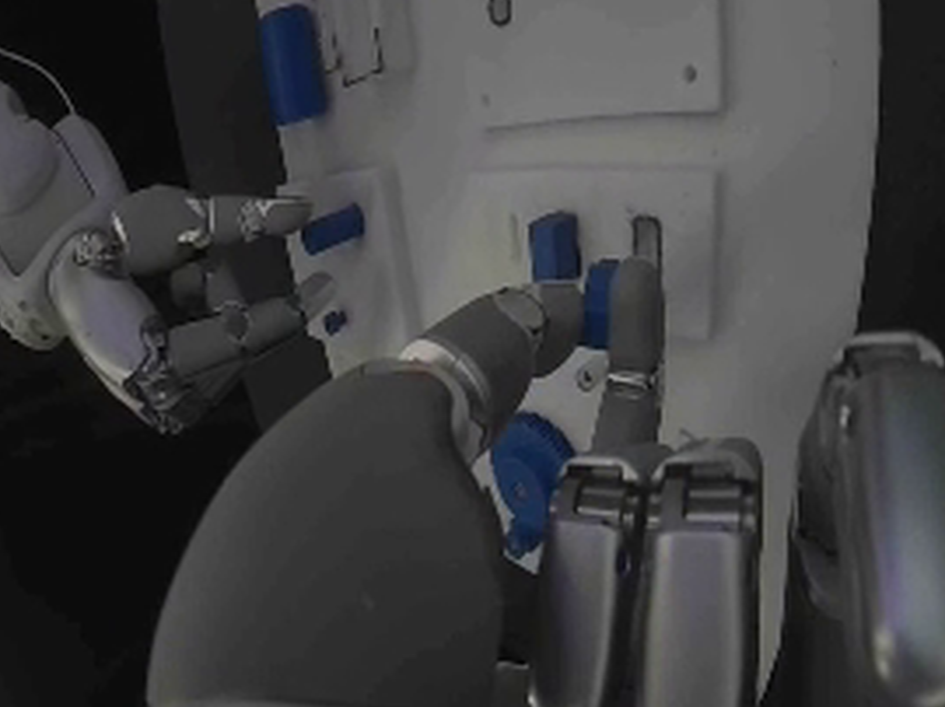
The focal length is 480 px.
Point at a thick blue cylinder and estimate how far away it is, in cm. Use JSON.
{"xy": [295, 78], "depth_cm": 24.5}
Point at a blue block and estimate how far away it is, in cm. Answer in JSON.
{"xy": [558, 253], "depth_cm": 17.5}
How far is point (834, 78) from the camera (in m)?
0.110
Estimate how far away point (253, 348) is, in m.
0.243
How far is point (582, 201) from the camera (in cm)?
17.5
